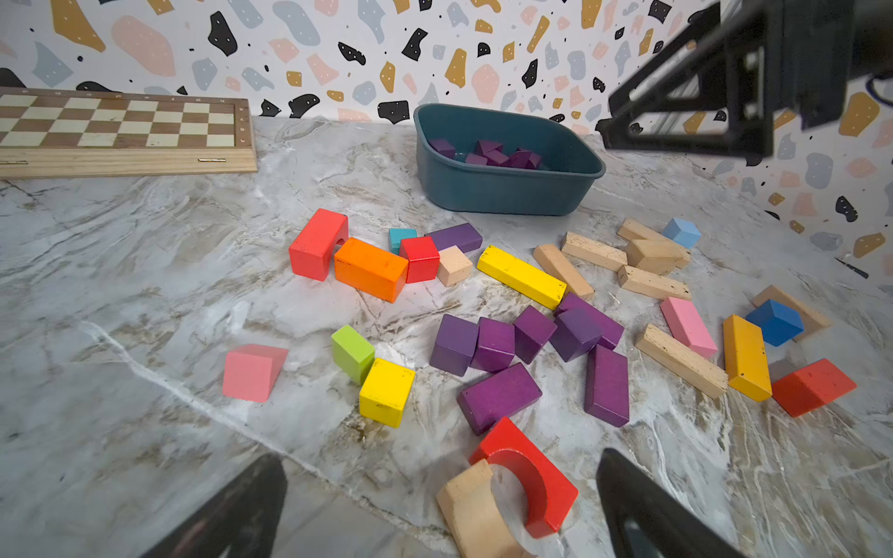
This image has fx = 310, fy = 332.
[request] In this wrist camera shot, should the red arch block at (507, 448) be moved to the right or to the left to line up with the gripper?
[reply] Left.
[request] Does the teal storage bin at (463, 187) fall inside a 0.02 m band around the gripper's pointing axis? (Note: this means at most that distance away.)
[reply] No.
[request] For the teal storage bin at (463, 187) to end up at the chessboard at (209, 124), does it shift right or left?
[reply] Left.
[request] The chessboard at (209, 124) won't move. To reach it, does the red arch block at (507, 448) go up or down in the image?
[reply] Up.
